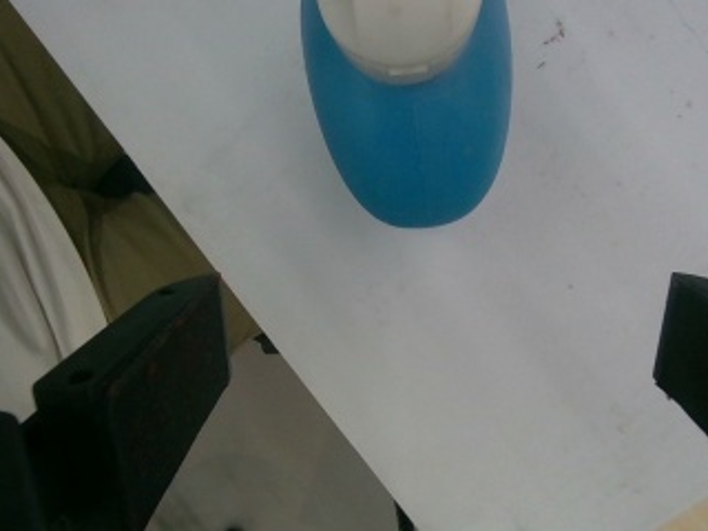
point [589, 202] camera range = 26.5 cm
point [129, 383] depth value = 6.6 cm
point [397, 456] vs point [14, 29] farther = point [14, 29]
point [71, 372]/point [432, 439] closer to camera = point [71, 372]
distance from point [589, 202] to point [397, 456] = 19.2 cm
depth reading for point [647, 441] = 27.2 cm
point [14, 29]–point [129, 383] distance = 47.8 cm
